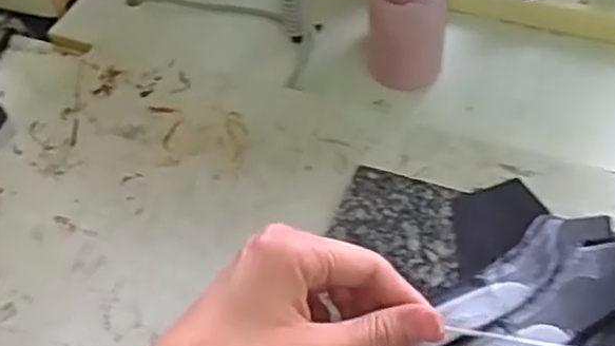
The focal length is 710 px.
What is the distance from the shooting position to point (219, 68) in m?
0.75

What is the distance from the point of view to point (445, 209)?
587 millimetres

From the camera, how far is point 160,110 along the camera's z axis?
2.339ft

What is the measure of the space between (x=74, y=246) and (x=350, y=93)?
0.31m

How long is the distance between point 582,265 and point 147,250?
13.82 inches

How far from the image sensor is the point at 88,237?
620 millimetres

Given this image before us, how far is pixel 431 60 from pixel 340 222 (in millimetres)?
225

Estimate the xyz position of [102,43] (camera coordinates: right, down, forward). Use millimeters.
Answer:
(-227, -143, 792)

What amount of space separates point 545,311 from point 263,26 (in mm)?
479

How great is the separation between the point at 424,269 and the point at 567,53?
33.7 cm

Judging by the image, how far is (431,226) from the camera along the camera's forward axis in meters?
0.58

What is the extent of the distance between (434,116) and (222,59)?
0.24m

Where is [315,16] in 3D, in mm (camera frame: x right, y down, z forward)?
(10, -178, 813)

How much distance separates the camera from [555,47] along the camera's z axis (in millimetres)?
752

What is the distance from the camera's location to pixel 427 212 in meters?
0.59

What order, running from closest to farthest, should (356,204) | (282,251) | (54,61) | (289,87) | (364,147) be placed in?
1. (282,251)
2. (356,204)
3. (364,147)
4. (289,87)
5. (54,61)

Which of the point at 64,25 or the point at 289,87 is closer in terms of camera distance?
the point at 289,87

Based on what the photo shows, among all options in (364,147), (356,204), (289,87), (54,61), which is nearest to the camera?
(356,204)

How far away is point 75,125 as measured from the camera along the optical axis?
70.8 centimetres

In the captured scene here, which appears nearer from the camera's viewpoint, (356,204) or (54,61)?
(356,204)

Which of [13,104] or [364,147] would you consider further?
[13,104]

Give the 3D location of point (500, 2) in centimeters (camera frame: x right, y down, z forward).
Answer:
(20.7, -18.2, 75.9)

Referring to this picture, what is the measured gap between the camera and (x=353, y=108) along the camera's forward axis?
27.94 inches
